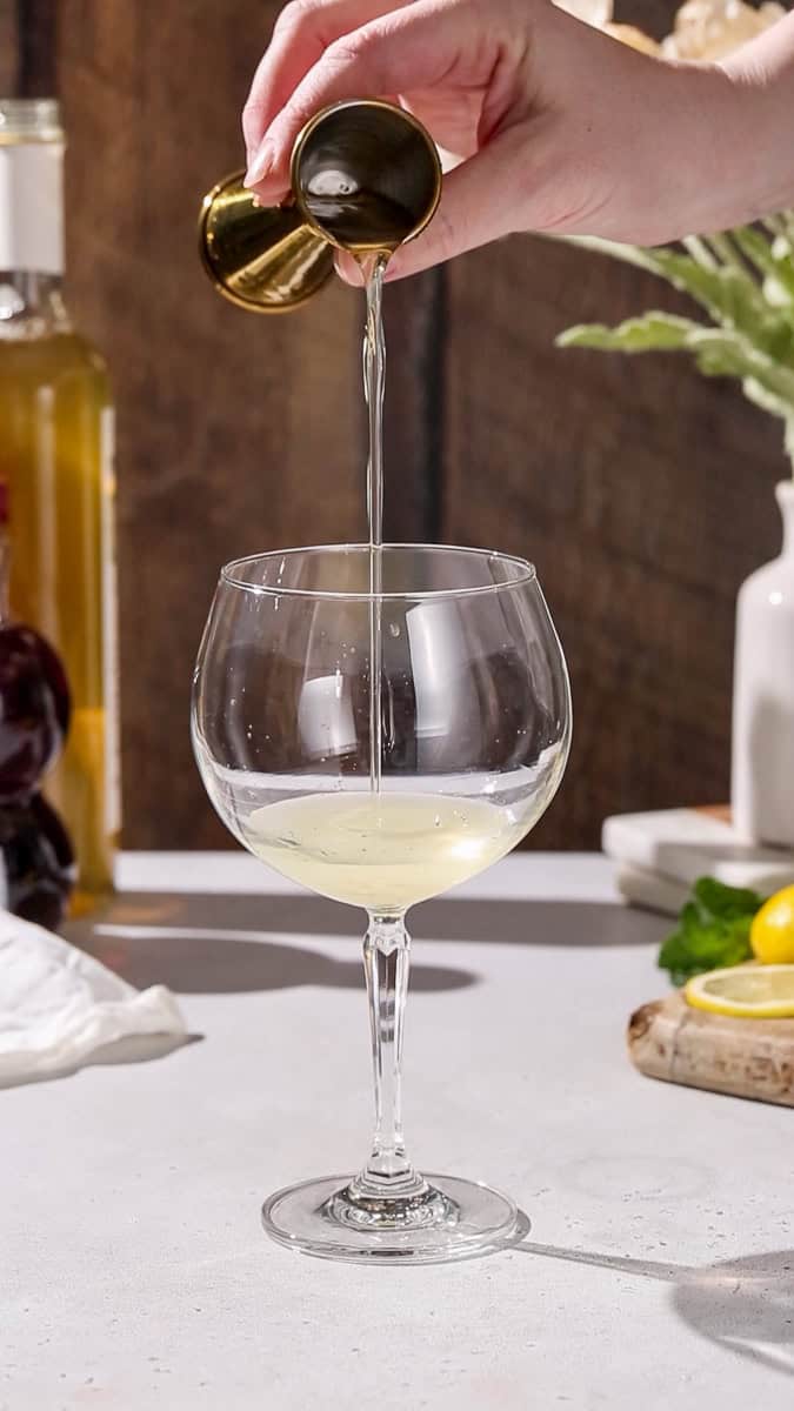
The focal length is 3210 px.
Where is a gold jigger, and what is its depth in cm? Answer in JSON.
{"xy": [324, 206], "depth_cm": 86.1}
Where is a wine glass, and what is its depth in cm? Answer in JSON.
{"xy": [385, 833], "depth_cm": 82.6}
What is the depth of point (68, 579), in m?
1.152
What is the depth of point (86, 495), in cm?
114.8
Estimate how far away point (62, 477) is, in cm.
114.3
